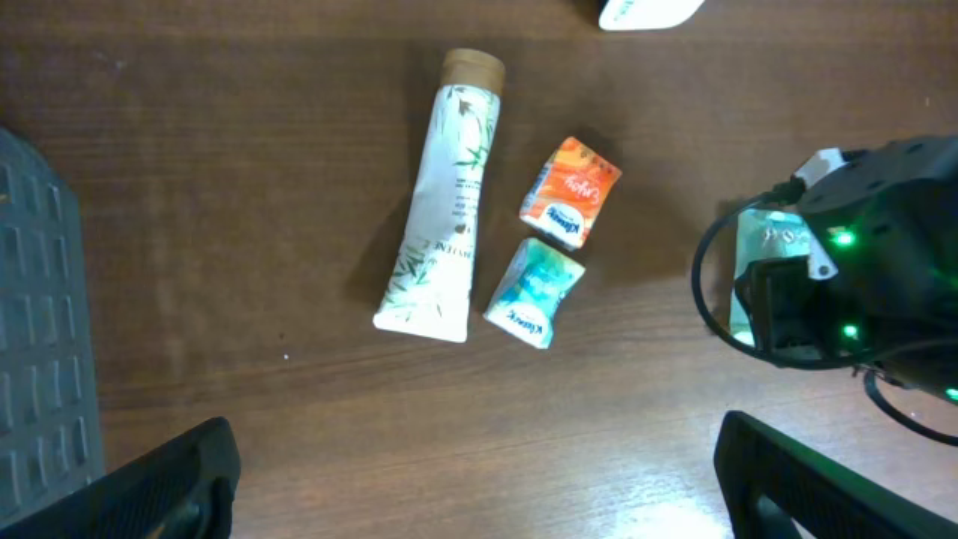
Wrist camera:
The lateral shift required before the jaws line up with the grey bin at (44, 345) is 240 millimetres to the left.
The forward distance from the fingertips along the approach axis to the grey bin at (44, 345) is 149 millimetres.
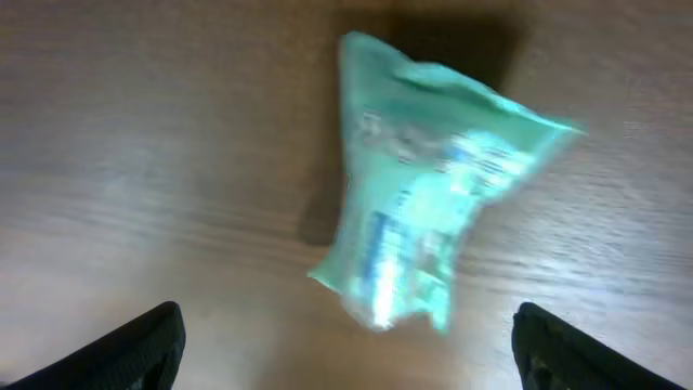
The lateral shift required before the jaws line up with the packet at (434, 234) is 33 millimetres to the right.
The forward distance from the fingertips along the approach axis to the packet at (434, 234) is 40 millimetres.
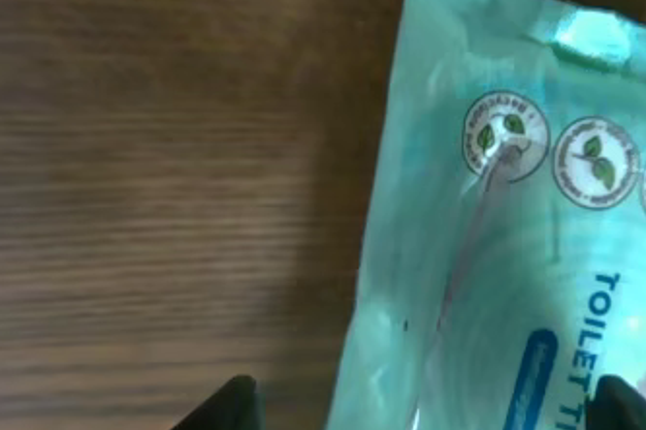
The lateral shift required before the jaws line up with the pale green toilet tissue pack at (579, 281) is 25 millimetres to the right.
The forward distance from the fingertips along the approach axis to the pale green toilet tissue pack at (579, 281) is 9 millimetres.
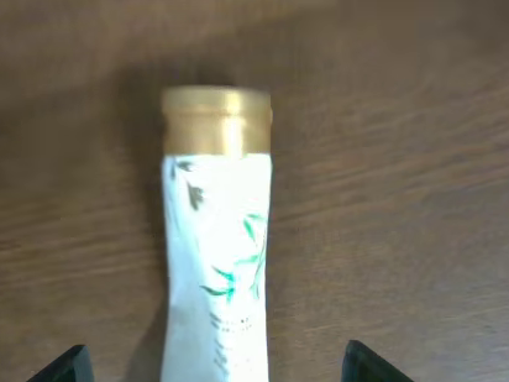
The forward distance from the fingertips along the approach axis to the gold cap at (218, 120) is 89 millimetres.
